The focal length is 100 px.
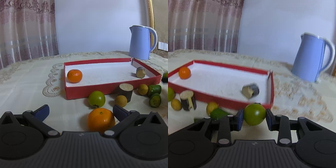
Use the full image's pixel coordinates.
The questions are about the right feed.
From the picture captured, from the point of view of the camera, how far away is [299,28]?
889 mm

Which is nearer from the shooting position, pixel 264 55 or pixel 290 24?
pixel 290 24

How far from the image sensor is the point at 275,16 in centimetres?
97.1

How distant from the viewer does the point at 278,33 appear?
1.04 meters

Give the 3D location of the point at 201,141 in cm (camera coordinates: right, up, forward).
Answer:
(-3.2, -3.5, 5.2)

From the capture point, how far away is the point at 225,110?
0.701ft

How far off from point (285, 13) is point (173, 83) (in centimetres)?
117.3

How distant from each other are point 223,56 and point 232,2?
3.118 feet

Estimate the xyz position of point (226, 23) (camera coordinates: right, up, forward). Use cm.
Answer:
(-32.0, 76.4, 112.7)

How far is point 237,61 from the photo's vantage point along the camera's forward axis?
53.8 centimetres

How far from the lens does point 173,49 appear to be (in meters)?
0.75

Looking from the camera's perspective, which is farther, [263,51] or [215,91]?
[263,51]

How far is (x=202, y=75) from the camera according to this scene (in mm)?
329

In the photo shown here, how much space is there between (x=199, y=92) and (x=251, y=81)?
0.19 m

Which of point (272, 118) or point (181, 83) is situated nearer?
point (272, 118)

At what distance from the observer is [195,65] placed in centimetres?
37.7

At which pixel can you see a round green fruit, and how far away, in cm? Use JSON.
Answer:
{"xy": [254, 113], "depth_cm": 12.6}

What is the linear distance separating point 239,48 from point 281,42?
58.9 cm
